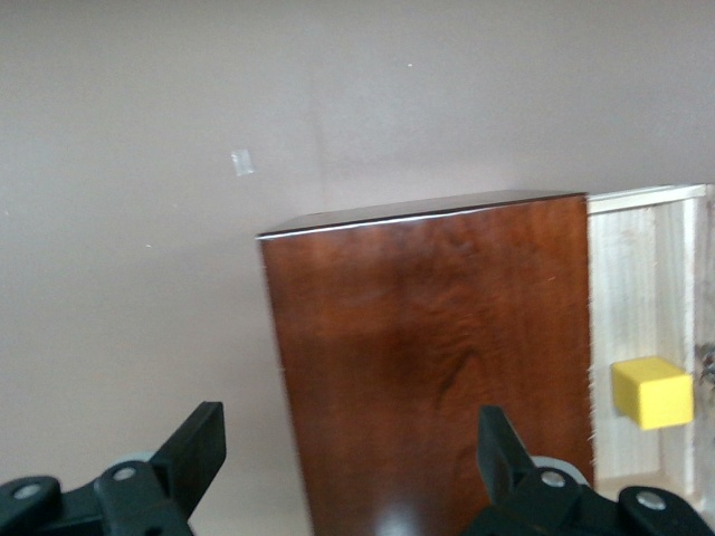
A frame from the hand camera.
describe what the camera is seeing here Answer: A tilted view of a cabinet-like unit with a glossy reddish-brown panel and a pale open compartment holding a yellow block, against a plain wall, with two black gripper fingers at the bottom.
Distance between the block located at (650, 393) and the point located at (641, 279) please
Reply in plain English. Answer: They're about 11.0 cm apart.
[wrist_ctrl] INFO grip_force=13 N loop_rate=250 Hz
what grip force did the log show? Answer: The log shows a grip force of 13 N.
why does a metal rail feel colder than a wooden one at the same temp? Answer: Metal conducts heat away from your hand faster than wood does.
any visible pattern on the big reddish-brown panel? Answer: Yes, it has a dark, streaky wood-grain pattern.
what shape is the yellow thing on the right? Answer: Boxy, roughly a cube
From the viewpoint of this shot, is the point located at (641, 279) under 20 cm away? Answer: No.
